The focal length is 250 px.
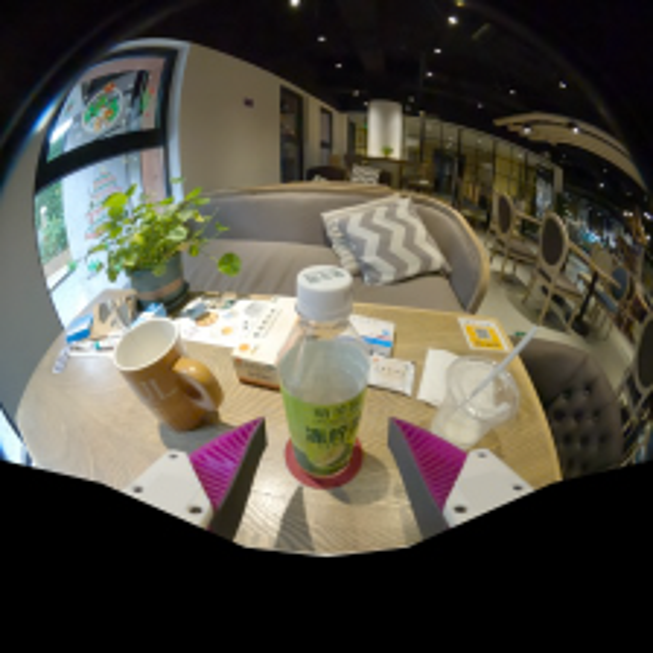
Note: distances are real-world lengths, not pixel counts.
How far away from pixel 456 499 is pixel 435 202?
4.527ft

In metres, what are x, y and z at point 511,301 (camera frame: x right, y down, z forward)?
(1.813, -0.231, 2.025)

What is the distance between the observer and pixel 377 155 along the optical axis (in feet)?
13.069

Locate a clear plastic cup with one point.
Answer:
[479, 395]

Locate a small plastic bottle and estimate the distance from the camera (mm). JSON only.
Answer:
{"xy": [325, 374], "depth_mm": 133}

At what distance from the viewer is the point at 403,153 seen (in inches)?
174.29

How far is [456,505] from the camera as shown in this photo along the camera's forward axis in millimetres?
60

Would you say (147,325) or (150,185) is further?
(150,185)

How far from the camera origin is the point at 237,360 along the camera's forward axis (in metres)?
0.322

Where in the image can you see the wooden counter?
[103, 424]

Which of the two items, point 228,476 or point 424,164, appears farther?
point 424,164

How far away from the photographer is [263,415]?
308mm

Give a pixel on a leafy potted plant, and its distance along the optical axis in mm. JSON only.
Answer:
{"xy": [153, 240], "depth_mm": 382}

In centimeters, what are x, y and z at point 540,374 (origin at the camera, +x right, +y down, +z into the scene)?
(63.3, 14.7, 54.1)

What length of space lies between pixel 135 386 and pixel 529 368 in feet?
2.821

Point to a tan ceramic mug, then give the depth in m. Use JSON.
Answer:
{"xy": [164, 368], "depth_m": 0.213}

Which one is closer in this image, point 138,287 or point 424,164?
point 138,287

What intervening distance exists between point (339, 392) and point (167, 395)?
203 millimetres

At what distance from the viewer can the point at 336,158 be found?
468.1cm

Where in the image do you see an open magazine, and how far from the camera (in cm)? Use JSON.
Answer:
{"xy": [208, 327], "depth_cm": 44.8}

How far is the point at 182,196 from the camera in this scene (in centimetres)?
145.6

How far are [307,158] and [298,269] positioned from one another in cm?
378.6

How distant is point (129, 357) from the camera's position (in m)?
0.230
